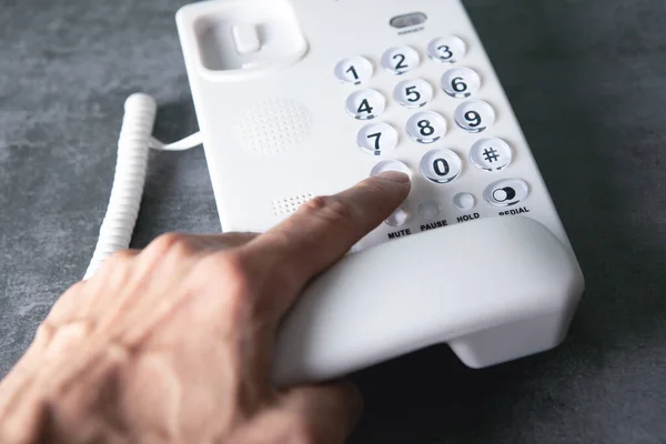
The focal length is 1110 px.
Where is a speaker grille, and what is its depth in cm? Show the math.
Pixel: (274, 127)
Edges: (240, 137), (311, 115)
Span in the image = √((311 − 240)² + (137 − 115)²) = 74 px
Physical span ≈ 3.5 cm
Distance = focal length × physical span ÷ span in the image = 1110 × 3.5 ÷ 74 = 52.5 cm
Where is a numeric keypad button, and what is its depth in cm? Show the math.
Pixel: (426, 127)
Edges: (406, 128), (445, 125)
Span in the image = √((445 − 406)² + (128 − 125)²) = 39 px
Physical span ≈ 1.8 cm
Distance = focal length × physical span ÷ span in the image = 1110 × 1.8 ÷ 39 = 51.2 cm
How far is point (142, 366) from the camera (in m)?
0.41
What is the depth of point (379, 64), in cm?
54.3
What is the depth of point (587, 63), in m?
0.61
